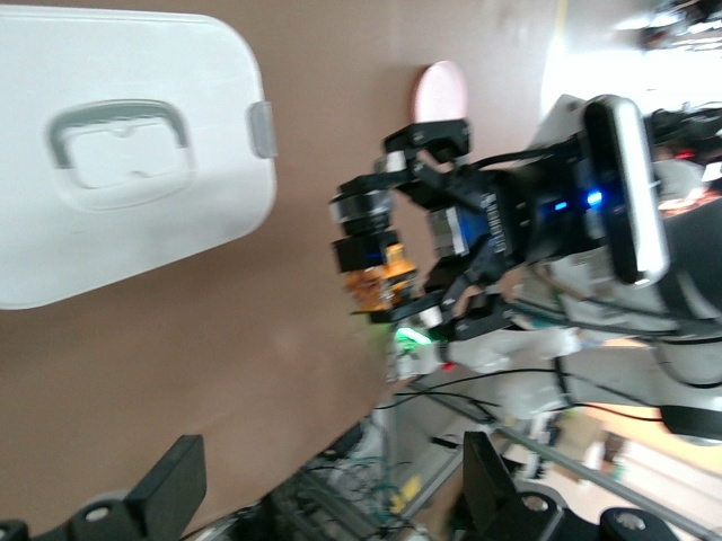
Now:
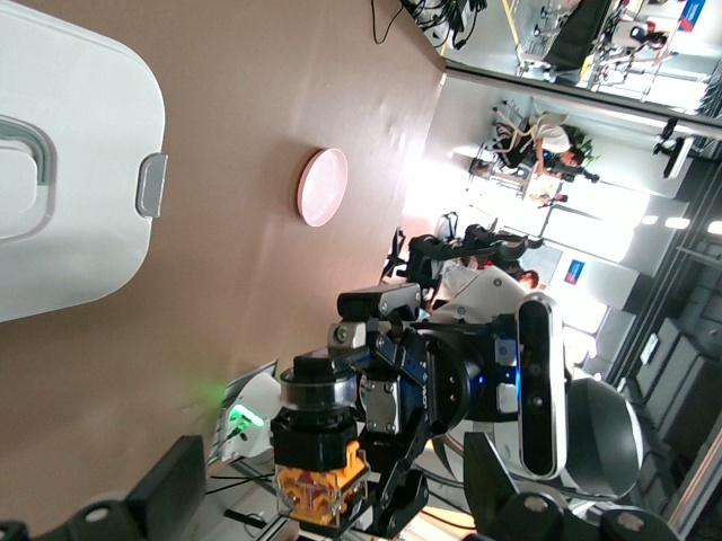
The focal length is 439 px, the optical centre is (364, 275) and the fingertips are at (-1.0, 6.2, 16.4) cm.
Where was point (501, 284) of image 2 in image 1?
[576, 108]
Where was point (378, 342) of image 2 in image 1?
[416, 167]
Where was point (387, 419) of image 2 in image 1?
[449, 243]
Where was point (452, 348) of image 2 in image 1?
[523, 179]
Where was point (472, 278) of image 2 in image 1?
[550, 114]
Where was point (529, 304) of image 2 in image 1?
[594, 109]
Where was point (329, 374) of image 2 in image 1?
[362, 188]
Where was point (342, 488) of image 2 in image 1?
[387, 280]
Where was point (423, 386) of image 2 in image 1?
[488, 213]
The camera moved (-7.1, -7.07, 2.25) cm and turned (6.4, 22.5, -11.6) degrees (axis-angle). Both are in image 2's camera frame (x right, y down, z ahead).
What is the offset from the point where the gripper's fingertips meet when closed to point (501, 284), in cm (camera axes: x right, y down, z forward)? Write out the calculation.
In image 1: (576, 108)
Lens distortion: small
Corrected for the turn = (576, 108) rotated by (-6.4, -22.5, 11.6) degrees = (407, 200)
Disparity in x = 407 - 501 = -94 px
Pixels from centre = 407 - 364 = 43 px
Depth = (focal length * move right - pixels from centre * move ahead) / disparity = (439 * (-7.1) - 43 * 2.25) / (-94) = (-3116.9 - 96.75) / (-94) = -3213.65 / (-94) = 34.2 cm
Right of the camera = (x - centre x) * depth / focal length = (501 - 364) * 34.2 / 439 = 10.7 cm
Down from the camera = (y - centre y) * depth / focal length = (284 - 275) * 34.2 / 439 = 0.7 cm
Offset = (right, down, depth) - fingertips = (10.7, 0.7, 34.2) - (-1.0, 6.2, 16.4) = (11.7, -5.5, 17.8) cm
Between the fingers? no
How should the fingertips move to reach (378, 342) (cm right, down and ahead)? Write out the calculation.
In image 1: (416, 167)
Lens distortion: small
Corrected for the turn = (416, 167) rotated by (-6.4, -22.5, 11.6) degrees = (258, 211)
Disparity in y = 211 - 342 = -131 px
Pixels from centre = 211 - 275 = -64 px
Depth = (focal length * move down - pixels from centre * move ahead) / disparity = (439 * (-7.07) - (-64) * 2.25) / (-131) = (-3103.73 - (-144)) / (-131) = -2959.73 / (-131) = 22.6 cm
Right of the camera = (x - centre x) * depth / focal length = (378 - 364) * 22.6 / 439 = 0.7 cm
Down from the camera = (y - centre y) * depth / focal length = (342 - 275) * 22.6 / 439 = 3.4 cm
Offset = (right, down, depth) - fingertips = (0.7, 3.4, 22.6) - (-1.0, 6.2, 16.4) = (1.7, -2.8, 6.2) cm
Between the fingers? no
